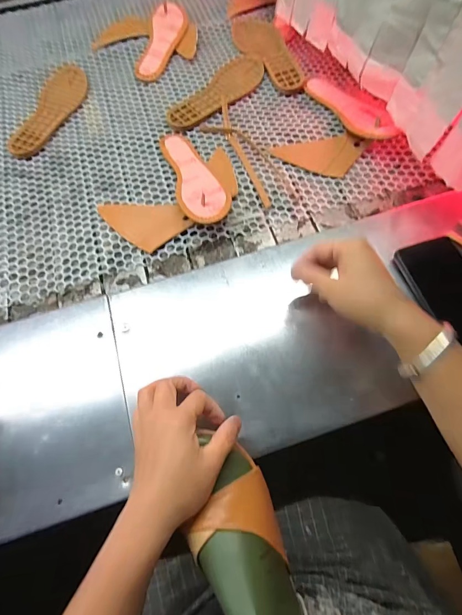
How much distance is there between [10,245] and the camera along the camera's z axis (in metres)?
0.495

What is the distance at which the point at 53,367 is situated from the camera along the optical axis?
384 mm

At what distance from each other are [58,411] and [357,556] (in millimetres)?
390

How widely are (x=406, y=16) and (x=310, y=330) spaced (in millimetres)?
415

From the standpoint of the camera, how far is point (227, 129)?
1.871ft

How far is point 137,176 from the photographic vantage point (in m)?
0.542

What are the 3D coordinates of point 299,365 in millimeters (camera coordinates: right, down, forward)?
(80, 67, 372)

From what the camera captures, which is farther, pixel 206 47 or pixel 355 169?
pixel 206 47

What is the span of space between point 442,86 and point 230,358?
414 millimetres

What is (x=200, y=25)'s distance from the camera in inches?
27.31

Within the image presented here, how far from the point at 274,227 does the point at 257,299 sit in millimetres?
145

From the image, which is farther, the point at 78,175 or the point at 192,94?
the point at 192,94

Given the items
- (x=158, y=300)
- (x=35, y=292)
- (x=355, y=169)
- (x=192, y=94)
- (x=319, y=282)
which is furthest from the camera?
(x=192, y=94)

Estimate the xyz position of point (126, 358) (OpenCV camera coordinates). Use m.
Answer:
(-0.125, 0.061, 0.385)

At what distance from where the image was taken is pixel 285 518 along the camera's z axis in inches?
15.75

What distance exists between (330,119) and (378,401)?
49.1 centimetres

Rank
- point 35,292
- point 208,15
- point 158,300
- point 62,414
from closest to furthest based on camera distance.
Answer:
1. point 62,414
2. point 158,300
3. point 35,292
4. point 208,15

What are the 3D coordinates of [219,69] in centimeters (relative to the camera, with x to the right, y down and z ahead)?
(-2.3, -47.6, 64.0)

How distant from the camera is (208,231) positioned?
47.6cm

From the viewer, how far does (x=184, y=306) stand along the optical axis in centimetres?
41.2

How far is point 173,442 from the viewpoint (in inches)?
11.06

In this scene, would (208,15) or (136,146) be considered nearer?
(136,146)

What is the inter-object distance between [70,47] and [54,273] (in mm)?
563
